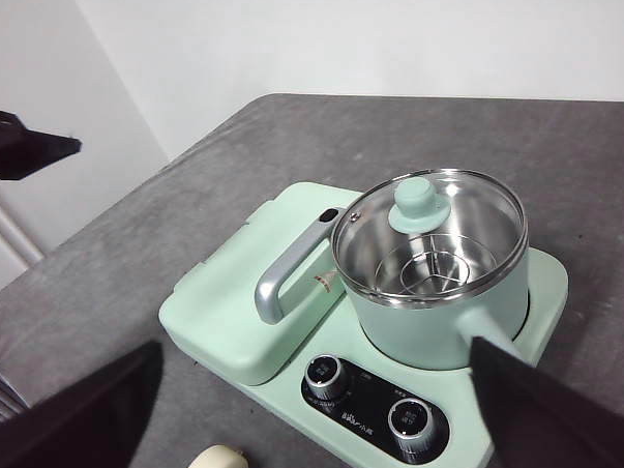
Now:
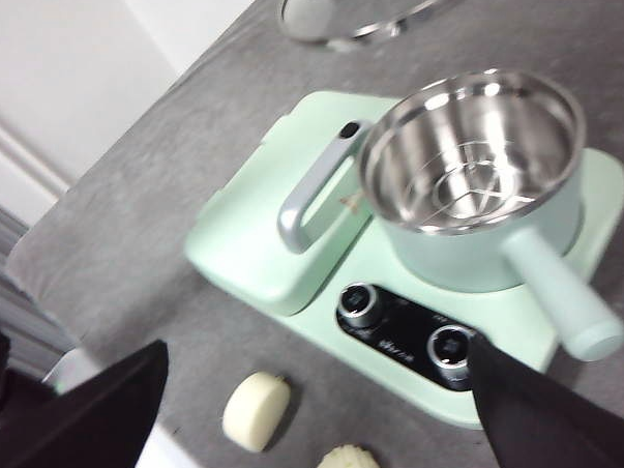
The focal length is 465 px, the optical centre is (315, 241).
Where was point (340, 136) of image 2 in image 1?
[320, 220]
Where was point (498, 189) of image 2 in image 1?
[456, 277]
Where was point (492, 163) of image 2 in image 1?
[452, 254]
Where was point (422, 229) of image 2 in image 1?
[388, 301]
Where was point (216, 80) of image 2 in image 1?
[207, 166]
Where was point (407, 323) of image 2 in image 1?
[369, 397]
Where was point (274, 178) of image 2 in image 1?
[254, 254]
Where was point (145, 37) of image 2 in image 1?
[143, 125]
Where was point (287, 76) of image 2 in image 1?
[273, 168]
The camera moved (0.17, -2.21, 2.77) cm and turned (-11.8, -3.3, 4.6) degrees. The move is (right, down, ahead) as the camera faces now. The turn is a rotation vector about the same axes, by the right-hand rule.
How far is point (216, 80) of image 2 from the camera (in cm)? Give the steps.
Same point in image 1: (207, 166)
Lens distortion: small
Corrected for the turn = (207, 166) rotated by (11.8, 3.3, -4.6) degrees = (220, 73)
Shift in y = 73 - 80 = -7 px, too small to triangulate
Depth by eye: about 85.9 cm
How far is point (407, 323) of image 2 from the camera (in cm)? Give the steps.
Same point in image 1: (369, 397)
Lens distortion: small
Corrected for the turn = (369, 397) rotated by (11.8, 3.3, -4.6) degrees = (402, 291)
Shift in y = 291 - 323 = -32 px
Pixels from centre = 291 - 241 = 50 px
Depth = (focal length * move down - pixels from centre * move ahead) / shift = (465 * (-2.21) - 50 * 2.77) / (-32) = (-1027.65 - 138.5) / (-32) = -1166.15 / (-32) = 36.4 cm
